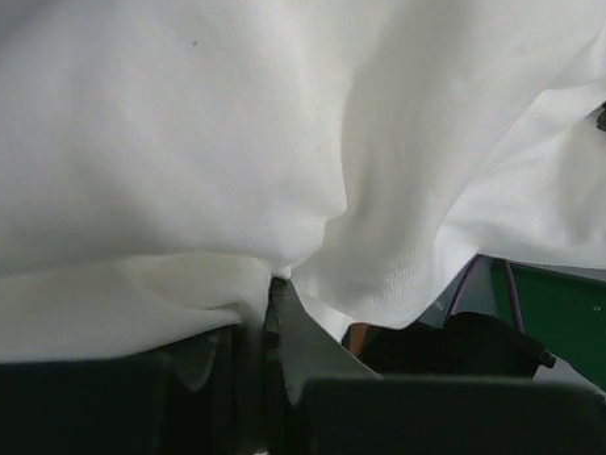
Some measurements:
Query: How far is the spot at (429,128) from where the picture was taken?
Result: 4.9 in.
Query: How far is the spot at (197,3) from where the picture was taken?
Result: 3.7 in.
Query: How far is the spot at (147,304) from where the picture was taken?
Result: 3.7 in.
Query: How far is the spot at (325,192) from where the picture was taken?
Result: 4.6 in.
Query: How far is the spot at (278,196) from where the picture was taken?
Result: 4.3 in.
